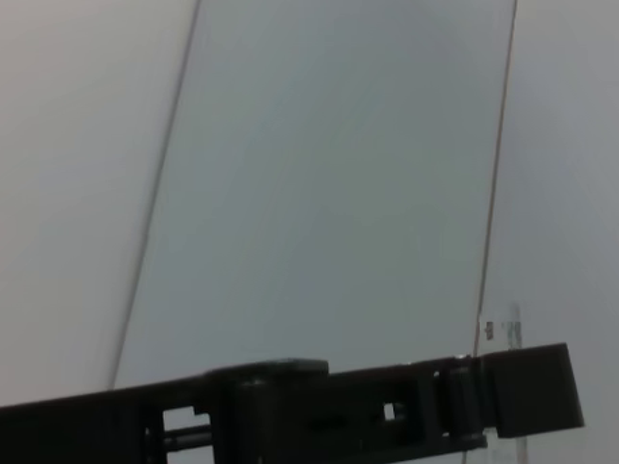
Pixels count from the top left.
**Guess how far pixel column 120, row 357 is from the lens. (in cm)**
83.0 cm

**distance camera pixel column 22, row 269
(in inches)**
30.9 in

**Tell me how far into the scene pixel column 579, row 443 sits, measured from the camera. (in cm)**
48.5 cm

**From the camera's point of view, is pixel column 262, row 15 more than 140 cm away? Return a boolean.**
false

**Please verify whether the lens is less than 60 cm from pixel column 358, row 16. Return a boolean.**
false

